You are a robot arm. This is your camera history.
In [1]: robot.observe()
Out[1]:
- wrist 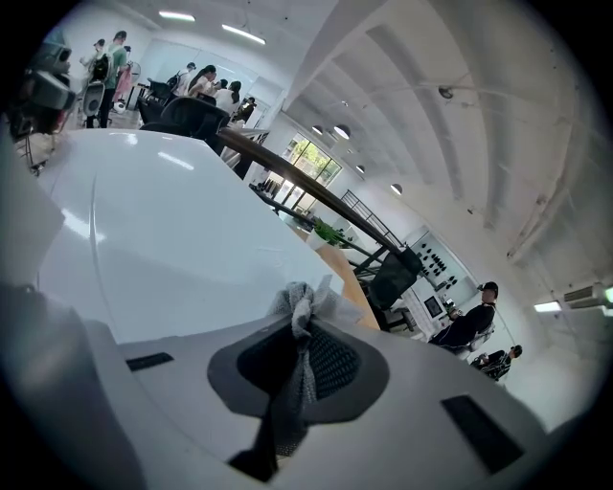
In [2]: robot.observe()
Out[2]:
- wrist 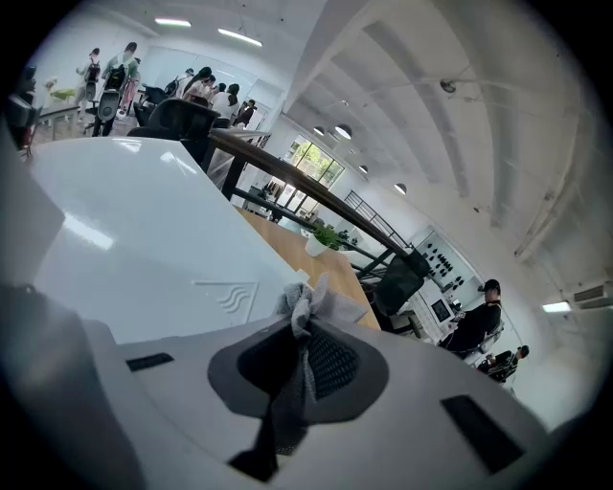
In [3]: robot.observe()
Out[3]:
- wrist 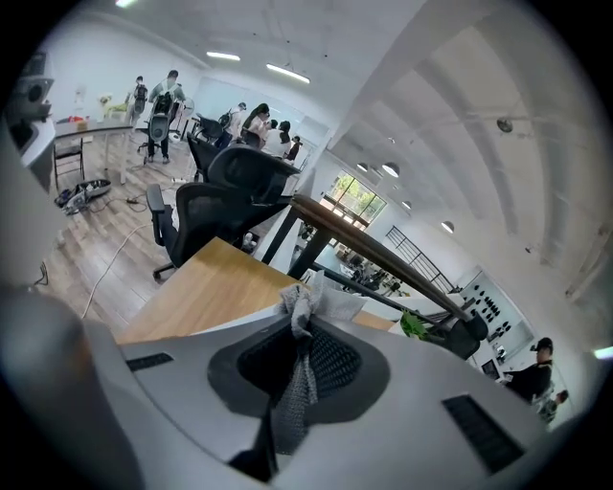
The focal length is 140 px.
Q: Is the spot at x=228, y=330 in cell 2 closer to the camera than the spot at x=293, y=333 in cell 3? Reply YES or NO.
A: YES
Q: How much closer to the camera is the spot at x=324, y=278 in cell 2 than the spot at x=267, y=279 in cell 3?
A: 0.36 m
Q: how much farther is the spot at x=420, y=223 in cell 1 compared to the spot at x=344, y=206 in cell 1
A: approx. 3.70 m
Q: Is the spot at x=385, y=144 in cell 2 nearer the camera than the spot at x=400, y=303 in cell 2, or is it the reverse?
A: the spot at x=400, y=303 in cell 2
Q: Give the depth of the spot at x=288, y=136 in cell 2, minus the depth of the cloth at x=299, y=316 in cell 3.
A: 5.26 m
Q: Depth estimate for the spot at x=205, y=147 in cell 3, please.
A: approx. 0.97 m
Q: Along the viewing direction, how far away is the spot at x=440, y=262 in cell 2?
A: approx. 4.58 m
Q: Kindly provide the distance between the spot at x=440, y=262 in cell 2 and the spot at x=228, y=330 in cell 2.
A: approx. 7.13 m
